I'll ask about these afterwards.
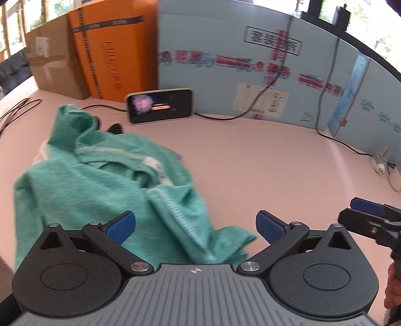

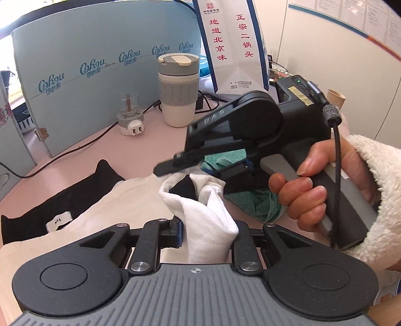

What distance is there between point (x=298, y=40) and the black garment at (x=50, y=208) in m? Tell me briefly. Straight-line distance, point (x=298, y=40) to the black garment at (x=50, y=208): 1.873 meters.
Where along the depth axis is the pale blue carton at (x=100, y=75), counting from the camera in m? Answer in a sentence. The pale blue carton at (x=100, y=75) is at a depth of 0.316 meters.
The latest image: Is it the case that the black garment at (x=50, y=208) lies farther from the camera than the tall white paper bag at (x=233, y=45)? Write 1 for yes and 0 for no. 0
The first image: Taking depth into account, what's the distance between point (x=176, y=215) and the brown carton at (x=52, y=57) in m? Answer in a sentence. The 3D distance between point (x=176, y=215) and the brown carton at (x=52, y=57) comes to 0.615 meters.
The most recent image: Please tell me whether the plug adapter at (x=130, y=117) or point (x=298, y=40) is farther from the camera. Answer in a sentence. In terms of distance to the camera, between the plug adapter at (x=130, y=117) and point (x=298, y=40) the larger belongs to point (x=298, y=40).
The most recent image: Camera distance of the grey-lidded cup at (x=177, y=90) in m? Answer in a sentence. The image puts the grey-lidded cup at (x=177, y=90) at a depth of 0.333 meters.
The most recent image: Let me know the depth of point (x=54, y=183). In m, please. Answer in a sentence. Relative to the camera, point (x=54, y=183) sits at a depth of 0.270 meters.
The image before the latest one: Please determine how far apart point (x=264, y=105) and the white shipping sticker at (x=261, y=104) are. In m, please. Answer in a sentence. The vector from point (x=264, y=105) to the white shipping sticker at (x=261, y=104) has a length of 0.009 meters.
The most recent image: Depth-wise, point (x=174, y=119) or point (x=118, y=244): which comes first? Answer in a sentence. Between point (x=174, y=119) and point (x=118, y=244), the lens is nearest to point (x=118, y=244).
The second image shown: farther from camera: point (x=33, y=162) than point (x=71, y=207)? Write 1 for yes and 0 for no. 1
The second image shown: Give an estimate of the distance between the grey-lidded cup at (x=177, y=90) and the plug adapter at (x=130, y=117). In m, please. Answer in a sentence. The grey-lidded cup at (x=177, y=90) and the plug adapter at (x=130, y=117) sit about 0.111 meters from each other.
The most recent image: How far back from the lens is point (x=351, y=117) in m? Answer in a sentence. The camera's distance to point (x=351, y=117) comes out to 1.140 meters.
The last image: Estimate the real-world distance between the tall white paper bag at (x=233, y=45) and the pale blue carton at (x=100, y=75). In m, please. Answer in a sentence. Going straight from the tall white paper bag at (x=233, y=45) to the pale blue carton at (x=100, y=75) covers 0.319 meters.
